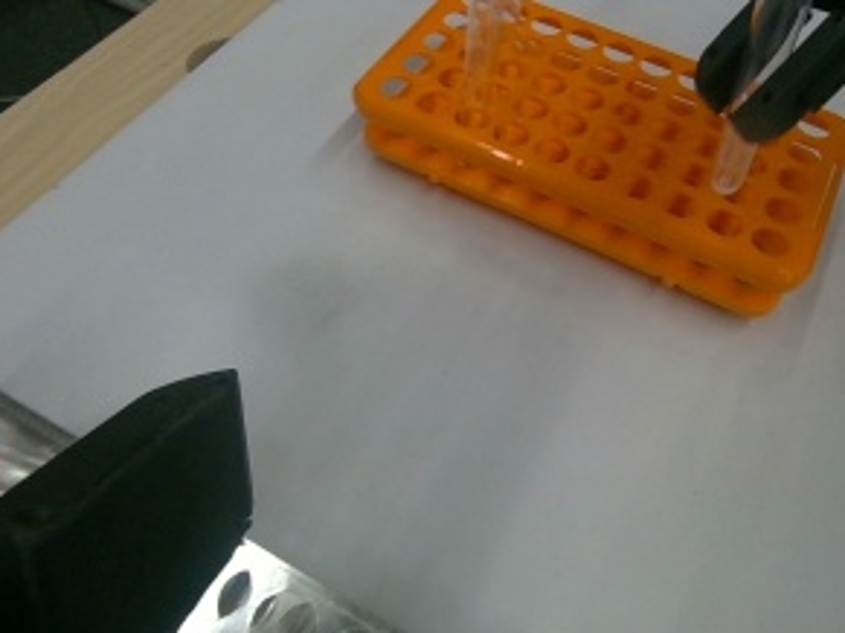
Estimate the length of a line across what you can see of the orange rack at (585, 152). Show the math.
Actual size: about 24.1 cm
Edges: (381, 60), (827, 229)
Apparent size = sqrt((827 - 381)^2 + (229 - 60)^2) = 477 px
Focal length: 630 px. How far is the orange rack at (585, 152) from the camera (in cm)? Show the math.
Depth = focal length * actual size / apparent size = 630 * 24.1 / 477 = 31.8 cm
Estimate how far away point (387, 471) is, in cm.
27.5
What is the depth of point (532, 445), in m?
0.285
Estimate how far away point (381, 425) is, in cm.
28.6
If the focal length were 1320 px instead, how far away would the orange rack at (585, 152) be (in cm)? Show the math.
Depth = focal length * actual size / apparent size = 1320 * 24.1 / 477 = 66.7 cm
